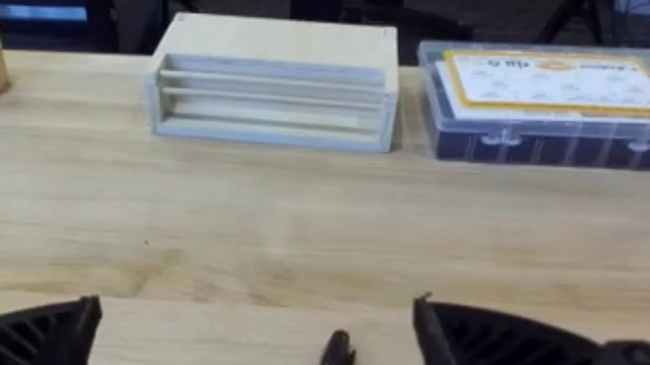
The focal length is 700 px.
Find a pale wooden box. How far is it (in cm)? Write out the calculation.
Location: (252, 79)
Opposite edges: (147, 73), (396, 90)
Apparent span = sqrt((396 - 147)^2 + (90 - 73)^2) = 250 px
Real span: about 18.1 cm
Distance from the camera = focal length * real span / apparent span = 700 * 18.1 / 250 = 50.7 cm
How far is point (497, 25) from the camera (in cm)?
269.9
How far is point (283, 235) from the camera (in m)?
0.457
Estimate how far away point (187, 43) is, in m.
0.550
